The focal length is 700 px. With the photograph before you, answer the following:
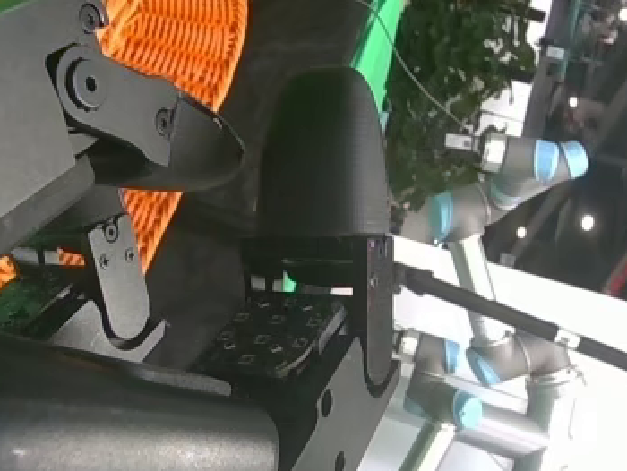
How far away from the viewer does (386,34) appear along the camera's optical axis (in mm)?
1340

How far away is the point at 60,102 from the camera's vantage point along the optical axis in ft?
0.379

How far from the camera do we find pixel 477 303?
938 millimetres

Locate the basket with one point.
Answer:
[138, 6]

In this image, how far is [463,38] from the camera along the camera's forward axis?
441.0cm

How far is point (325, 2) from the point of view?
112.5 centimetres

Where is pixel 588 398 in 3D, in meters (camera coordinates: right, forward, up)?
(0.785, 1.995, -0.467)

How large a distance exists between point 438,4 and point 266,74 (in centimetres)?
359.9

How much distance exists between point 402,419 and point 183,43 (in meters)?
1.418

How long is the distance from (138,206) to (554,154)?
1.056 m

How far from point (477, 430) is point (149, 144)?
172.1 cm

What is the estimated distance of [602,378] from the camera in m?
2.020

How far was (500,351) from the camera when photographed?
1.766m

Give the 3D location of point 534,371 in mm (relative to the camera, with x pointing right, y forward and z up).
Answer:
(565, 1788, -349)

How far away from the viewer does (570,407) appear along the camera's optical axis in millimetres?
1765
